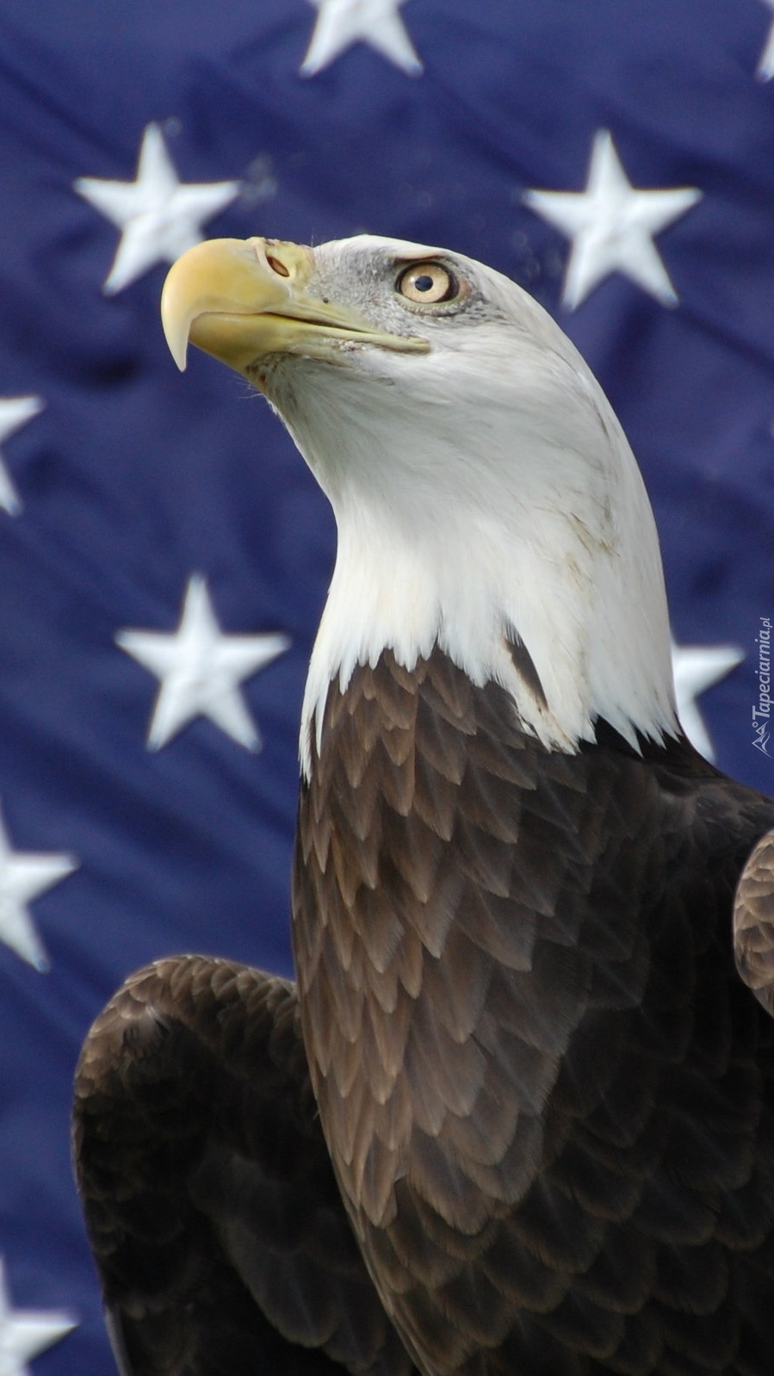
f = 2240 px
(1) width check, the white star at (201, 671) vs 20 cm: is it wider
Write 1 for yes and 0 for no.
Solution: 0
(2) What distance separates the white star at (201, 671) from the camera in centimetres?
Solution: 81.4 cm.
